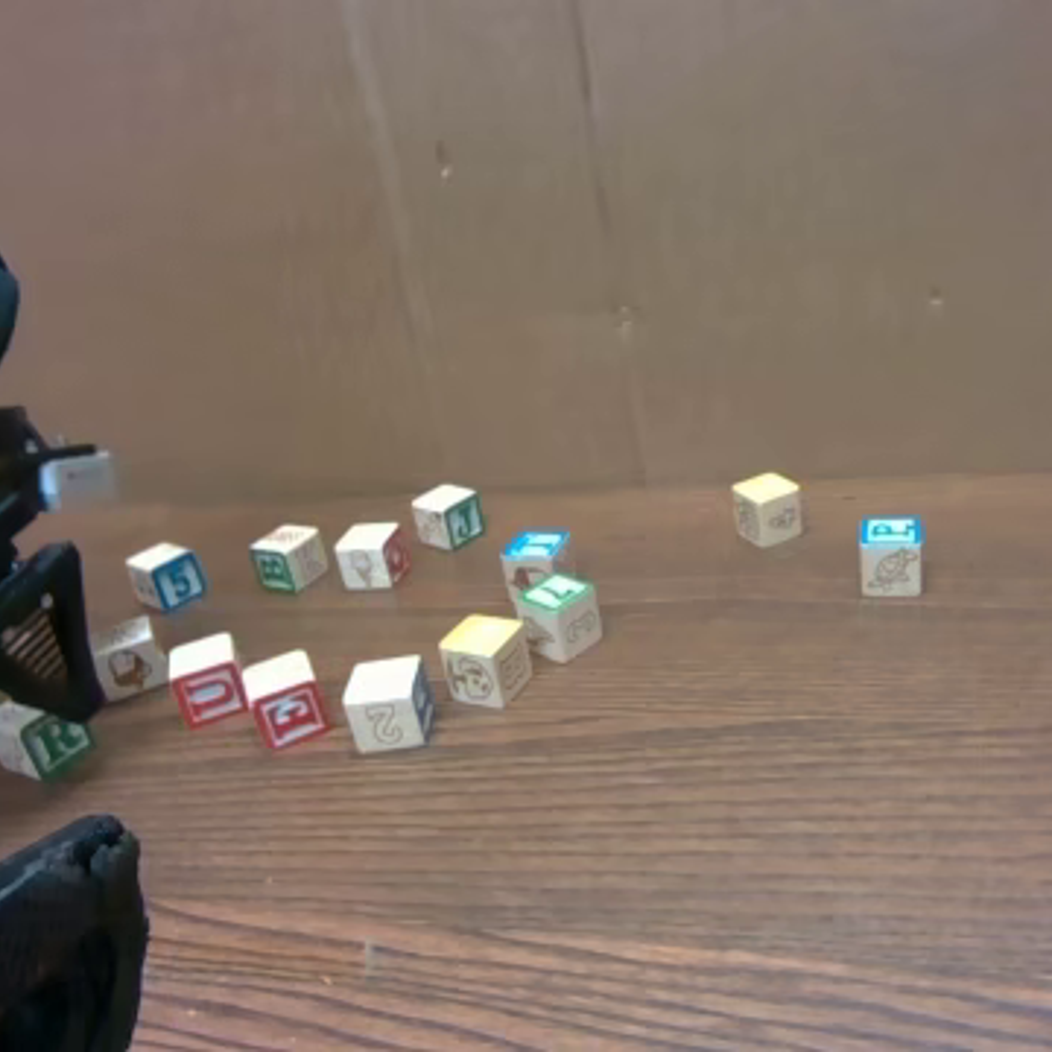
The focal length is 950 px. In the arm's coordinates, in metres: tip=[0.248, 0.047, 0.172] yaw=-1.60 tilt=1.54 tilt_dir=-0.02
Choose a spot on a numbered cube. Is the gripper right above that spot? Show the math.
Numbered cube: pixel (889, 536)
Where the gripper would land: below the image
Offset right in the image ≈ 0.103 m
Offset up in the image ≈ 0.355 m
Image right, in the arm's axes = (cos(yaw), sin(yaw)) = (cos(-1.60), sin(-1.60)) = (-0.029, -1.000)
Image up, in the arm's axes = (-sin(yaw), cos(yaw)) = (1.000, -0.029)
Move = offset right × image right + offset up × image up = 0.103 × (-0.029, -1.000) + 0.355 × (1.000, -0.029) = (0.352, -0.113) m
New position = tip + move = (0.248, 0.047) + (0.352, -0.113) = (0.600, -0.066) m
Distance to move = √(0.352² + (-0.113)²) = 0.370 m
Lined up (within 0.02 m)? 0.370 ≥ 0.02, so no
